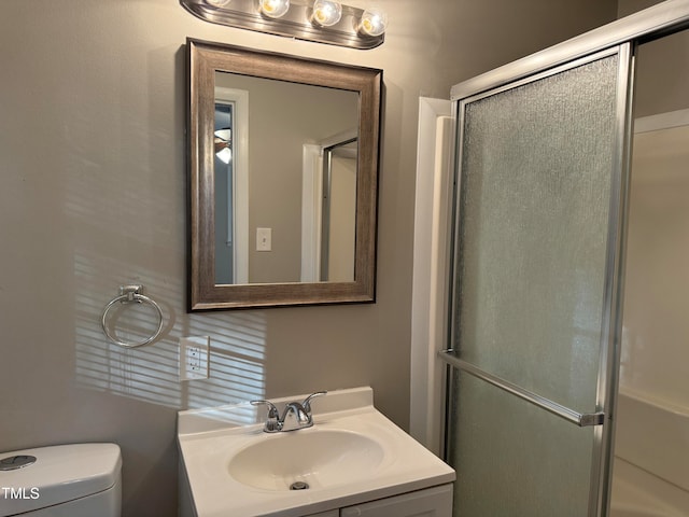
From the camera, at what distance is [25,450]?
4.20 feet

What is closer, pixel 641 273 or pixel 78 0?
pixel 78 0

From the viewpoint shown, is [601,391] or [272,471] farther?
[272,471]

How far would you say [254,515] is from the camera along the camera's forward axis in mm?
1074

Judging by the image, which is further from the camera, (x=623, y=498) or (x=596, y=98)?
(x=623, y=498)

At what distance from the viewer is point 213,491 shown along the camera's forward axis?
1.15 metres

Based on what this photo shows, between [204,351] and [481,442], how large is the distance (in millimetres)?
966

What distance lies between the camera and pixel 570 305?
1305mm

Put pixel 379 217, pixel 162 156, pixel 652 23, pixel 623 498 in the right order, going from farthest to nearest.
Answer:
pixel 623 498 → pixel 379 217 → pixel 162 156 → pixel 652 23

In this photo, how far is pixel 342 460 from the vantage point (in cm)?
149

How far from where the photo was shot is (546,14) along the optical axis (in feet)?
6.07

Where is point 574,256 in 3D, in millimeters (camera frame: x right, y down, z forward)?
(606, -4, 1289)

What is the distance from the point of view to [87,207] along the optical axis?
1.30 meters

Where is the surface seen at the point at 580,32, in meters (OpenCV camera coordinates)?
(0.93, -0.88, 1.92)

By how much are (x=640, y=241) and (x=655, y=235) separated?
0.06 m

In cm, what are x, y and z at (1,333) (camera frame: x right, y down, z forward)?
(-87, 19, 125)

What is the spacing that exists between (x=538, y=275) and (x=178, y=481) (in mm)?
1221

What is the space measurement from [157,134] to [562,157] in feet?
3.64

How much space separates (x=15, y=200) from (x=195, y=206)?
43 centimetres

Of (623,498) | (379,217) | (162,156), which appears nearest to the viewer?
(162,156)

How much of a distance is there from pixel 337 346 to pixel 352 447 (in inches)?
12.5

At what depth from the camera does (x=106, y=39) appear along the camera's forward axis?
1.28m

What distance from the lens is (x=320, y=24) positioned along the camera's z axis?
1.44 metres
